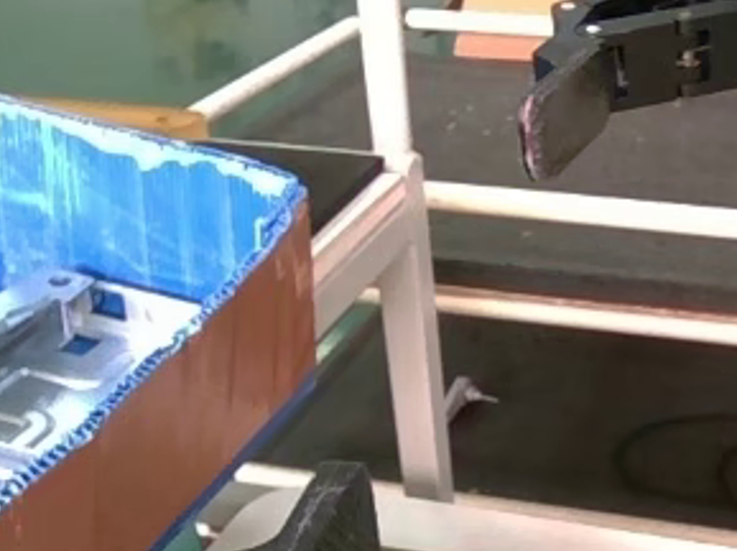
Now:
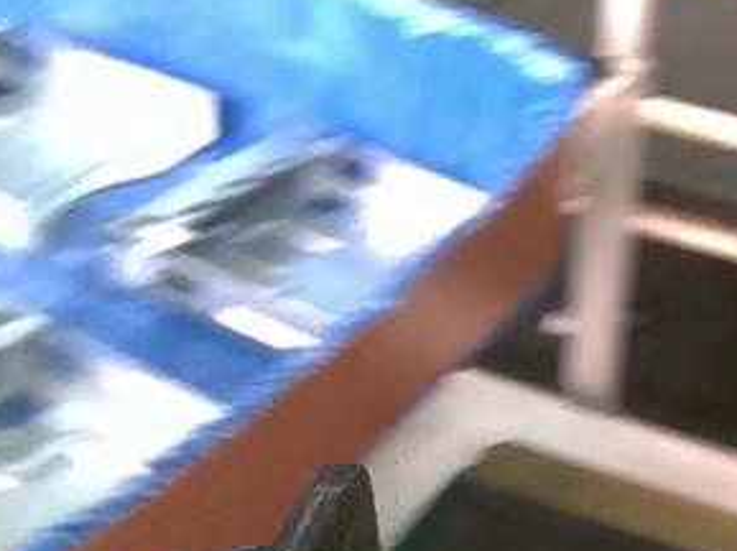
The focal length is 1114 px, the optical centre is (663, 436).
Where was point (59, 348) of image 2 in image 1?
out of view
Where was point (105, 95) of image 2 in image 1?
out of view
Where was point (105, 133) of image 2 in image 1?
out of view
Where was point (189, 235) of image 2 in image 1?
out of view
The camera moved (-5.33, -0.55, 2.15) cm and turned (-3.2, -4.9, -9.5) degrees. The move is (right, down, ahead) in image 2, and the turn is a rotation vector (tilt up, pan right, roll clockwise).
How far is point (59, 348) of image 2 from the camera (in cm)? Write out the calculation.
In image 1: out of view, so can't triangulate
Estimated depth ≈ 33.9 cm
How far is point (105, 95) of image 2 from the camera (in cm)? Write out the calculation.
In image 1: out of view, so can't triangulate
Estimated depth ≈ 45.8 cm
